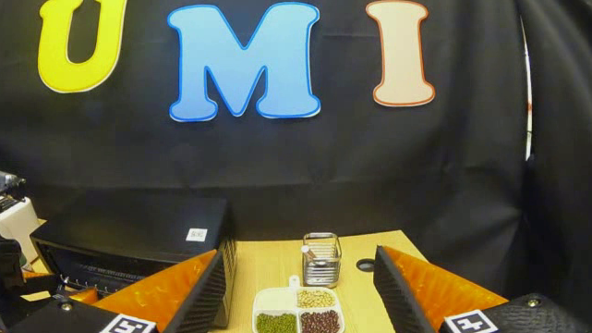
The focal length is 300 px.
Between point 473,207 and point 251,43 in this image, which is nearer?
point 251,43

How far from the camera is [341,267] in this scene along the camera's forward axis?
635mm

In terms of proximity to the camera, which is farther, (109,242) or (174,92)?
(174,92)

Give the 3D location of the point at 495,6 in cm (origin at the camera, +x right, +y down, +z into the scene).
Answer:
(58.9, -49.8, 59.1)

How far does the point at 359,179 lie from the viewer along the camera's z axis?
0.727 meters

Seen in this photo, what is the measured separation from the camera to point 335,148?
0.697 metres

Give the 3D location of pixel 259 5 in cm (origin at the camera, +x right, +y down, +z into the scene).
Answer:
(-8.5, -41.3, 57.7)

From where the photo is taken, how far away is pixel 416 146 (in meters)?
0.717

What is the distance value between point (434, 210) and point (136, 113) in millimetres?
840

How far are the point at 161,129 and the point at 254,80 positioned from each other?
255 mm

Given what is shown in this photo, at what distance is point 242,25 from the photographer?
0.587 m

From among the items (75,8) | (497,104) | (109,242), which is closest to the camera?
(109,242)

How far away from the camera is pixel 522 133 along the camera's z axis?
0.681m

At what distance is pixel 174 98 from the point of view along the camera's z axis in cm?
61.9

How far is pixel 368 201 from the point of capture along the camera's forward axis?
0.748 meters

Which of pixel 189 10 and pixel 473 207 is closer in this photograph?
pixel 189 10

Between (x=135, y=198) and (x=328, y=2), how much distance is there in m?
0.665

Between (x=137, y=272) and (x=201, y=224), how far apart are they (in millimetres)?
151

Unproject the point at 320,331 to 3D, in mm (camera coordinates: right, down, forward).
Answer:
(40, 321, 431)

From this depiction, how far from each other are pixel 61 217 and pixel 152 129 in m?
0.318

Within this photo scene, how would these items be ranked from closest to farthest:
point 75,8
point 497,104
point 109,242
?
point 109,242
point 75,8
point 497,104

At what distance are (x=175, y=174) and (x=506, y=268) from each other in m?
1.075

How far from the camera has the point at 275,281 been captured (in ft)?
1.925
